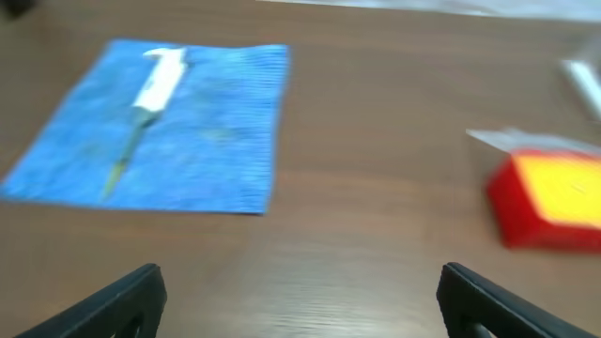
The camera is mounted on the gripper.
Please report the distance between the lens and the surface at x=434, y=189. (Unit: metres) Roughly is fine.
Looks like 0.36 metres.
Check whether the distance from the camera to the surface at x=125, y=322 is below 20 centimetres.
Yep
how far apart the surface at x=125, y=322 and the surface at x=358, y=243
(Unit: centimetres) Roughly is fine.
About 26 centimetres.
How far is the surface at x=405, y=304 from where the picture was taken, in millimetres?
Maybe 279 millimetres.
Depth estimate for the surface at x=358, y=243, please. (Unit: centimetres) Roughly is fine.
Close to 31 centimetres.
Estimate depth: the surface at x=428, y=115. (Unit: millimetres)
I'd estimate 430 millimetres.
